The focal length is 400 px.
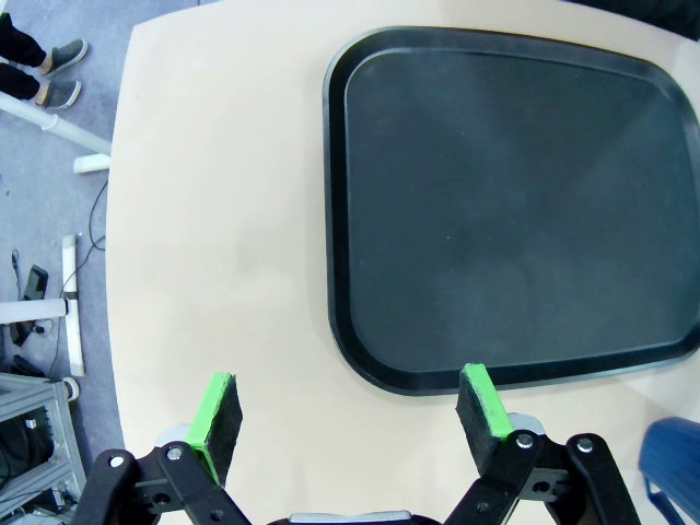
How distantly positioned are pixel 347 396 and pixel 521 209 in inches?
7.16

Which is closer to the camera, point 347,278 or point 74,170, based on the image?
point 347,278

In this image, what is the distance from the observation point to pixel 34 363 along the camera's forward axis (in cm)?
114.9

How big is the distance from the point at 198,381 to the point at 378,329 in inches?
5.52

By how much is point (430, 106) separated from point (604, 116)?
151 millimetres

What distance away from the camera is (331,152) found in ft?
0.85

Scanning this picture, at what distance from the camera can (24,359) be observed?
1150 mm

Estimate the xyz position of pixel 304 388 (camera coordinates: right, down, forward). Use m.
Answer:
(-0.031, 0.085, 0.272)

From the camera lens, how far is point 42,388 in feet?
3.19

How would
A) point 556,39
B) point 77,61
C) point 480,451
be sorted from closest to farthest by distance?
point 480,451 → point 556,39 → point 77,61

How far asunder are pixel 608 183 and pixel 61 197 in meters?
1.55

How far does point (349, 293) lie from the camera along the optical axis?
266 millimetres

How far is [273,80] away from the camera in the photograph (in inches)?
10.90

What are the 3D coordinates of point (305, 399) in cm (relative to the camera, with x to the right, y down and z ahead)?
(-3.1, 9.3, 27.1)

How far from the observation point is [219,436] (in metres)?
0.10

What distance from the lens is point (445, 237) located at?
0.27 metres

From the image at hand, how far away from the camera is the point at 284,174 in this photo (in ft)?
0.90

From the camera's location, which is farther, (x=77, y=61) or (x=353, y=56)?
(x=77, y=61)

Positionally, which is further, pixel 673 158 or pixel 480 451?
pixel 673 158

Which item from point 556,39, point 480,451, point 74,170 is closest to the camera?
point 480,451

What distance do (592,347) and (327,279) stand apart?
0.20 m

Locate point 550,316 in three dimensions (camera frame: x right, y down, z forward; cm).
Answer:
(14.6, 3.4, 26.0)

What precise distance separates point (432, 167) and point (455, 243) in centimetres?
5.5
